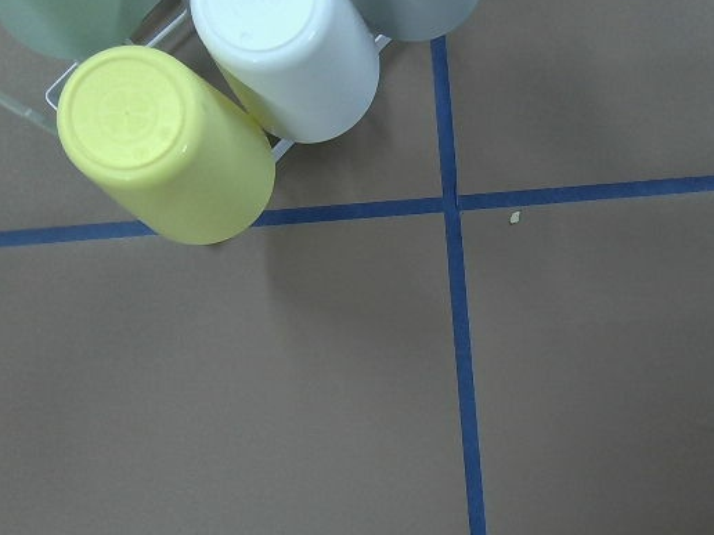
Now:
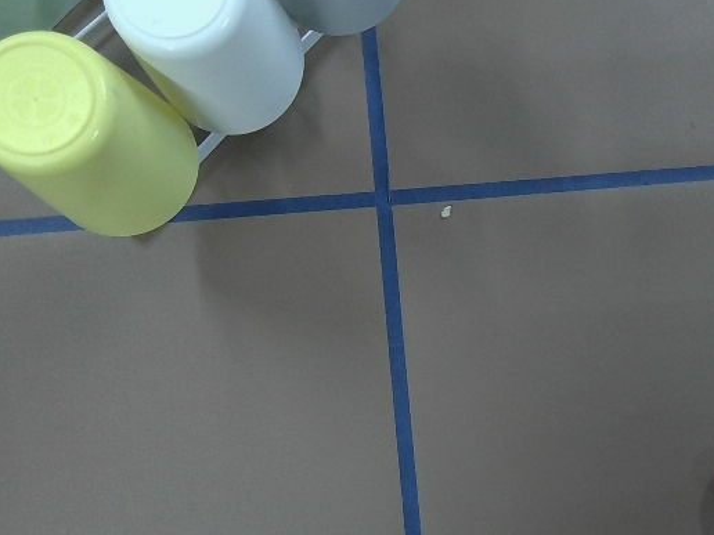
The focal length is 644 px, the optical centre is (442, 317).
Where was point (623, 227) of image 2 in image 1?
[697, 233]
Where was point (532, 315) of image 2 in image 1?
[601, 324]
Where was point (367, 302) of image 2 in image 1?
[434, 308]
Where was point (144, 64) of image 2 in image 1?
[228, 75]
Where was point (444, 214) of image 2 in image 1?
[513, 220]
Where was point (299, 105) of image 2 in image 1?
[370, 111]
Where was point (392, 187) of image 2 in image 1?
[460, 192]
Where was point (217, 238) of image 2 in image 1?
[287, 243]
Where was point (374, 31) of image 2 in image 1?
[443, 34]
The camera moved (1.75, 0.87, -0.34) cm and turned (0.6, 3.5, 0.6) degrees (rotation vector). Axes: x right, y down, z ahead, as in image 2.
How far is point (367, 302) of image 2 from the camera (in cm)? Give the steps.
In image 1: (434, 308)
Lens distortion: small
With the camera's turn undone = (434, 308) rotated by (-0.6, -3.5, -0.6) degrees = (395, 315)
Parallax in x = 395 - 367 = 28 px
Pixels from centre = 395 - 442 = -47 px
Depth = (focal length · move right - pixels from centre · move ahead) / parallax = (644 · 1.75 - (-47) · (-0.34)) / 28 = (1127 - 15.98) / 28 = 1111.02 / 28 = 39.7 cm
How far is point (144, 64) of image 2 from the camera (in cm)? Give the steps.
In image 1: (228, 75)
Lens distortion: small
With the camera's turn undone = (228, 75) rotated by (-0.6, -3.5, -0.6) degrees = (182, 80)
Parallax in x = 182 - 144 = 38 px
Pixels from centre = 182 - 442 = -260 px
Depth = (focal length · move right - pixels from centre · move ahead) / parallax = (644 · 1.75 - (-260) · (-0.34)) / 38 = (1127 - 88.4) / 38 = 1038.6 / 38 = 27.3 cm
